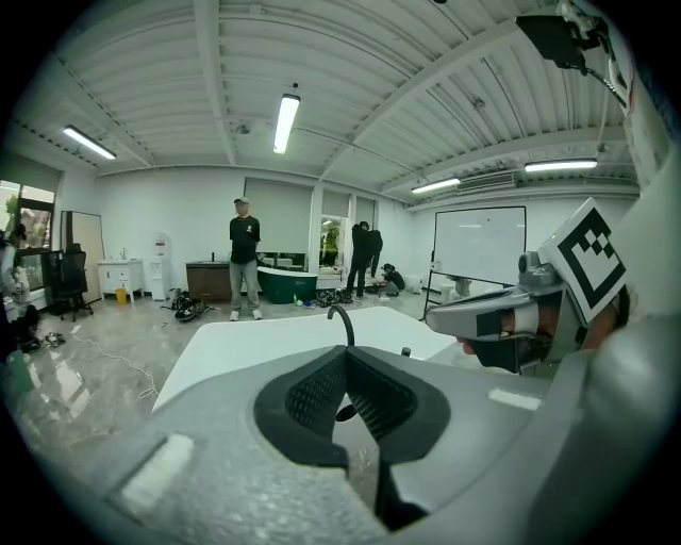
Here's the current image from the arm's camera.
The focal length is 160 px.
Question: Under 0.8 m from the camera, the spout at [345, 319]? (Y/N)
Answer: Y.

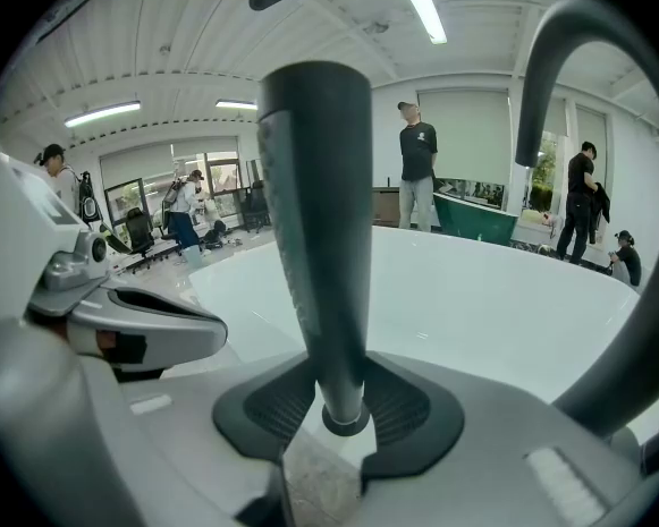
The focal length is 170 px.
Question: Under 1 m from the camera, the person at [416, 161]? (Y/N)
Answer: N.

